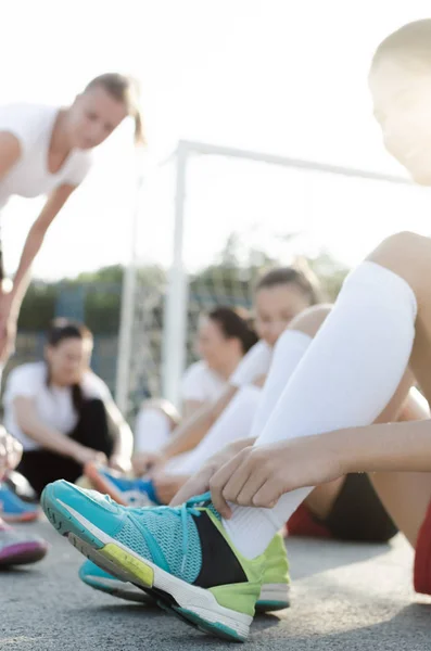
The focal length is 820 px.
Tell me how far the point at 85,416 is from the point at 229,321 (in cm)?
73

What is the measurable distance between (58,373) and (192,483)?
8.34 ft

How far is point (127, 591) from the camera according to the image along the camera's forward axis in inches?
42.8

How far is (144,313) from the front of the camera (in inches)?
264

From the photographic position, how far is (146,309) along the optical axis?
6.65 meters

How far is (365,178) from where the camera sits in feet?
18.4

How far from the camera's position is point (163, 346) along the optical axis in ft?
19.6

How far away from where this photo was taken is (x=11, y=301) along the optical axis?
2.21 m

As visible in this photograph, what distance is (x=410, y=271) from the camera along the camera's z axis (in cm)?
94

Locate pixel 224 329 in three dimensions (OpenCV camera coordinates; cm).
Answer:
(4, 2, 347)

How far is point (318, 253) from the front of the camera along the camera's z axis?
634 cm

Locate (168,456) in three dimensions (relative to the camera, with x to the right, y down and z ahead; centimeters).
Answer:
(-16, 44, 274)

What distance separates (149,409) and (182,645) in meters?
3.18

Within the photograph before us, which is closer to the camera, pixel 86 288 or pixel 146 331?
pixel 146 331

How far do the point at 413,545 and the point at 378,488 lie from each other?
97 mm

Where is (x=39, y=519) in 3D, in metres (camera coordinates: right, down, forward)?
(-0.59, 0.65, 2.74)

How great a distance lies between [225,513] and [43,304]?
16.6m

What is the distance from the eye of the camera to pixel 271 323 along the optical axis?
94.4 inches

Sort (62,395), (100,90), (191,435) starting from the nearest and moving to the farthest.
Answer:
(100,90), (191,435), (62,395)

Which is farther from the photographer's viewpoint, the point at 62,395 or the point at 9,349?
the point at 62,395

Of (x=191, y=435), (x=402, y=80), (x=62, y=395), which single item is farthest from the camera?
(x=62, y=395)

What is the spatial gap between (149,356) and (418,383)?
5366 millimetres
